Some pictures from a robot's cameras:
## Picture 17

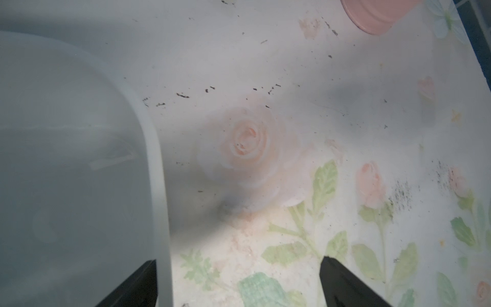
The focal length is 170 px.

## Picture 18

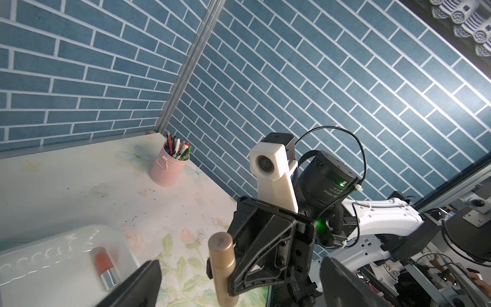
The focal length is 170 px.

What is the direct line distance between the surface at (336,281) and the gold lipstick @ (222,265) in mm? 83
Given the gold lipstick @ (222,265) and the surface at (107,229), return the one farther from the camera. surface at (107,229)
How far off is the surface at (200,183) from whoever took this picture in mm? 717
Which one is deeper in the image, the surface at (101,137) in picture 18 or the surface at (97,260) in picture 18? surface at (101,137) in picture 18
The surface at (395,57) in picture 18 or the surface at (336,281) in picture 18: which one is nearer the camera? surface at (336,281) in picture 18
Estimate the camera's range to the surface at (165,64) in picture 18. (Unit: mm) 633
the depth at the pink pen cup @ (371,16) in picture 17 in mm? 199
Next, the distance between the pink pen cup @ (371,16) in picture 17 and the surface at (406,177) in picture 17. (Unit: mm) 184
